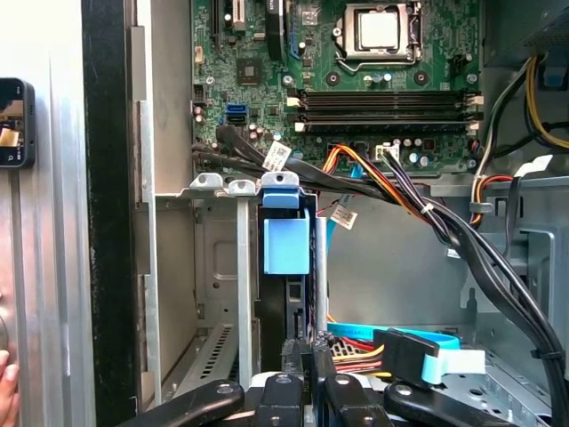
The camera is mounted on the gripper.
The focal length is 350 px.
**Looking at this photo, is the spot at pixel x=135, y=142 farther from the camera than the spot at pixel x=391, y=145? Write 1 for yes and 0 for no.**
0

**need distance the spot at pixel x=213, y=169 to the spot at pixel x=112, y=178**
Around 0.163 m

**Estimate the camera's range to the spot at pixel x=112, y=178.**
Around 0.146 m

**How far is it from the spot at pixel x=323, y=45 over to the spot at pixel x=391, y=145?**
Around 0.103 m

